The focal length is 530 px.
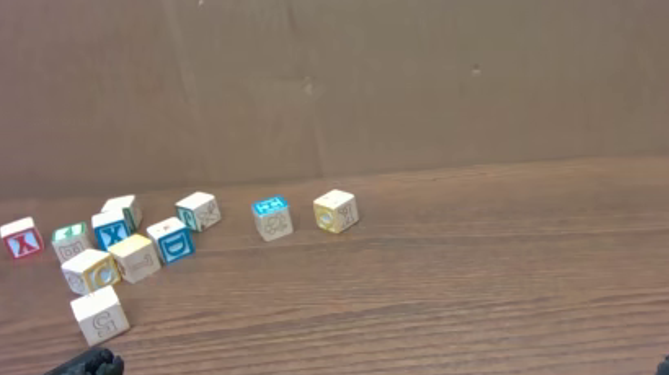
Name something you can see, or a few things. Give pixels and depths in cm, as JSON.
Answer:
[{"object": "brown cardboard wall", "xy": [537, 26], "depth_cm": 52.9}, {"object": "blue-faced cube", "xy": [271, 214], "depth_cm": 51.9}]

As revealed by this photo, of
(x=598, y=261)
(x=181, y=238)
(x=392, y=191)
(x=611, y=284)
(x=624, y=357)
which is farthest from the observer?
(x=392, y=191)

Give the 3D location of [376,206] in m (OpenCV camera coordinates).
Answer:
(0.046, 0.020, 0.559)

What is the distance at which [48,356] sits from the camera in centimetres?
42.9

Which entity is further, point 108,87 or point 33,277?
point 108,87

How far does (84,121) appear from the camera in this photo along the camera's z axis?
2.319 ft

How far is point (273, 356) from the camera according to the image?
1.249ft

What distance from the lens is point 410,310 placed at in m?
0.396

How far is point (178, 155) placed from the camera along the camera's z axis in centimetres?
69.7

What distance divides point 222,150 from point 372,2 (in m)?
0.262

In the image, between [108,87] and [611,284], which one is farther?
[108,87]

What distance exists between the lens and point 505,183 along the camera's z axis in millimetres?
555

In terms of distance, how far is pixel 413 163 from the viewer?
628 millimetres

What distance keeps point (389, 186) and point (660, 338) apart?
33.3 centimetres

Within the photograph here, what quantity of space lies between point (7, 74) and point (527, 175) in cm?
64.0

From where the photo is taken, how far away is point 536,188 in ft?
1.755

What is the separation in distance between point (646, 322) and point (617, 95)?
0.297 m

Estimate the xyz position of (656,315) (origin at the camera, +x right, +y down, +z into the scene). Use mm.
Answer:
(221, 88, 338)
